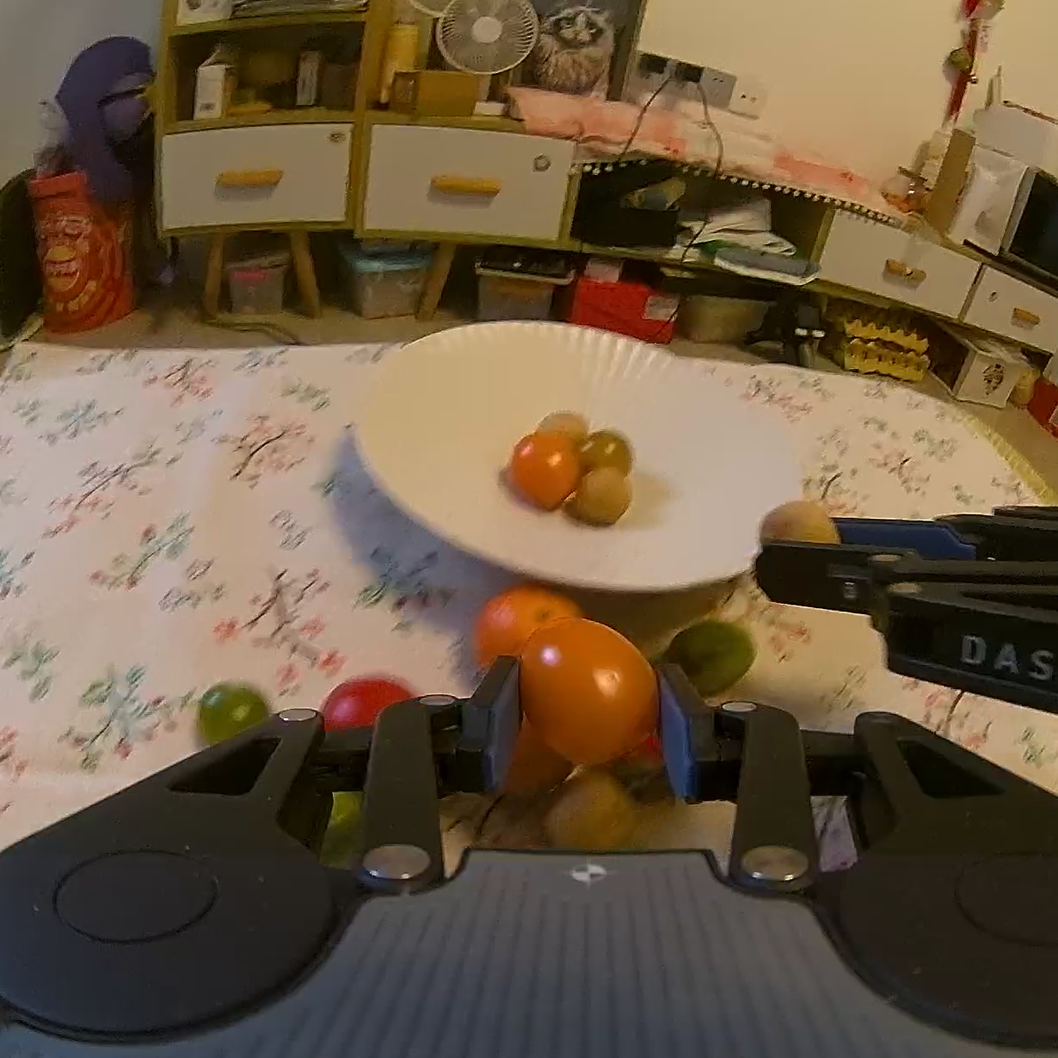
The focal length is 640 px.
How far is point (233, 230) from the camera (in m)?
0.942
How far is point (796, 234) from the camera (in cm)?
121.2
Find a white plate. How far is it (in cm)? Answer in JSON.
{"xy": [456, 399], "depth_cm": 32.3}
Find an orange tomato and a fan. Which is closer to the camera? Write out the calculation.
Orange tomato: at (589, 691), depth ≈ 13.8 cm
Fan: at (489, 27), depth ≈ 90.4 cm
Depths: 13.8 < 90.4
Closer: orange tomato
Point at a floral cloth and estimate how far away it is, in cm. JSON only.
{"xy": [144, 527], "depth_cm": 24.5}
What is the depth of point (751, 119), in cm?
123.0
